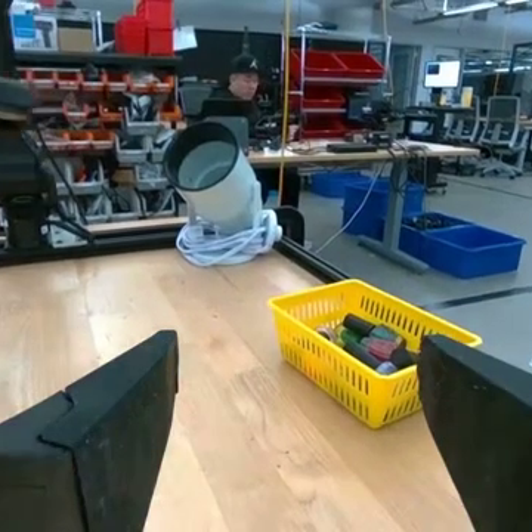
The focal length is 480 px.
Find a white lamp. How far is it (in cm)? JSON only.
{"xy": [231, 231], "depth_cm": 69.8}
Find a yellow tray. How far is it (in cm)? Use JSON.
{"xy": [379, 396], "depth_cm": 34.2}
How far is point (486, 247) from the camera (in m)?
2.805
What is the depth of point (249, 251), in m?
0.693
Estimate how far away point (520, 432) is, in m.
0.070
